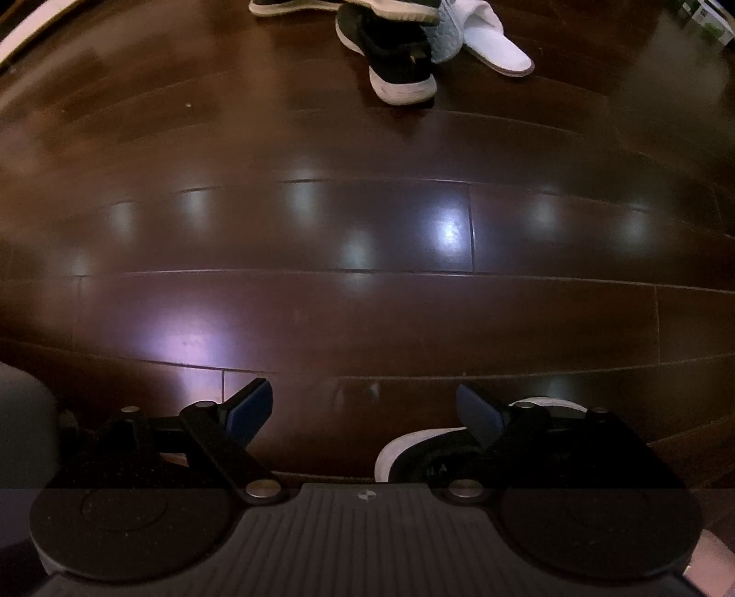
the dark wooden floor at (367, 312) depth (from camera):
0.365 metres
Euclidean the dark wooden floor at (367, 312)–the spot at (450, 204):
0.156 metres
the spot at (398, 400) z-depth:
0.356 metres
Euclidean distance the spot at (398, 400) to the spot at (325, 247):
0.182 metres
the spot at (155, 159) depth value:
0.394 metres
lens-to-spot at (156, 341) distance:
0.369 metres
